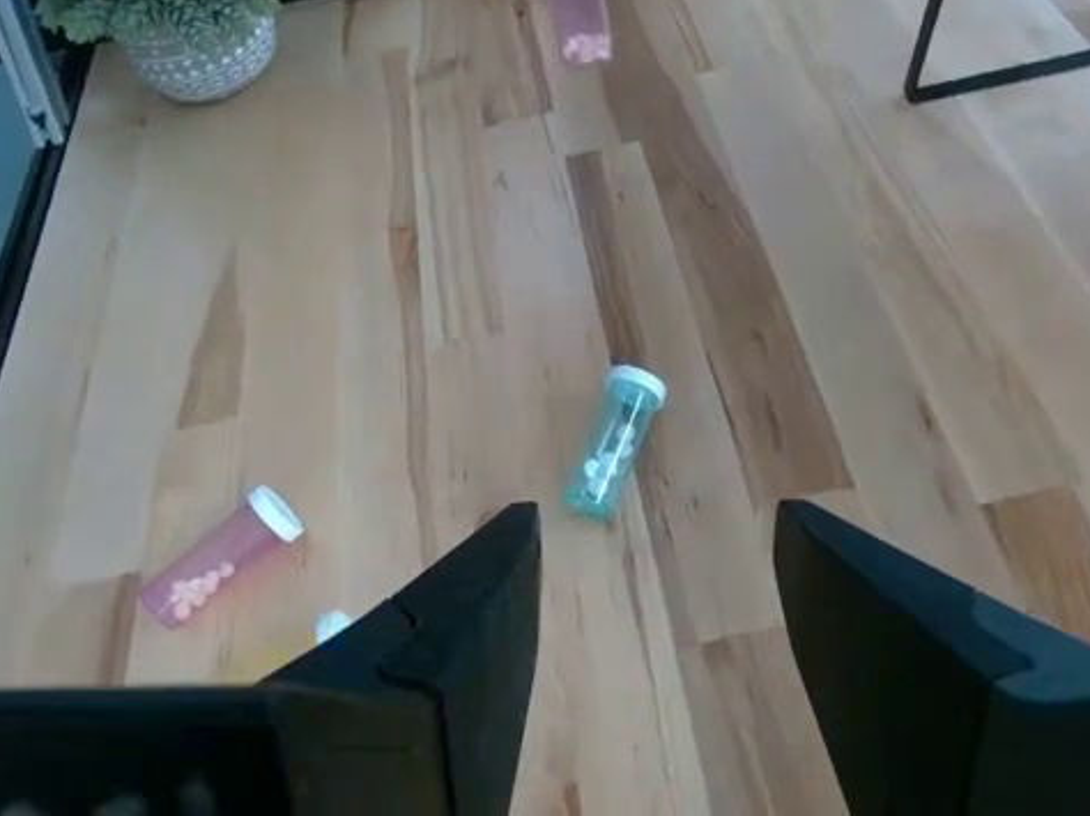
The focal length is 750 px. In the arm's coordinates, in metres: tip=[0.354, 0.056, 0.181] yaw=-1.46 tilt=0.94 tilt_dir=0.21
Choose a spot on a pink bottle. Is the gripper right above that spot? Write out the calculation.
Pink bottle: pixel (258, 529)
Spot straight below the gripper: (694, 738)
Offset right in the image ~ -0.178 m
Offset up in the image ~ 0.082 m
Image right, in the arm's axes = (cos(yaw), sin(yaw)) = (cos(-1.46), sin(-1.46)) = (0.111, -0.994)
Image up, in the arm's axes = (-sin(yaw), cos(yaw)) = (0.994, 0.111)
Move = offset right * image right + offset up * image up = -0.178 * (0.111, -0.994) + 0.082 * (0.994, 0.111) = (0.062, 0.186) m
Target = tip + move = (0.354, 0.056) + (0.062, 0.186) = (0.416, 0.242) m
Length of the move = sqrt(0.062**2 + 0.186**2) = 0.196 m
Lined up (within 0.02 m)? 0.196 >= 0.02, so no
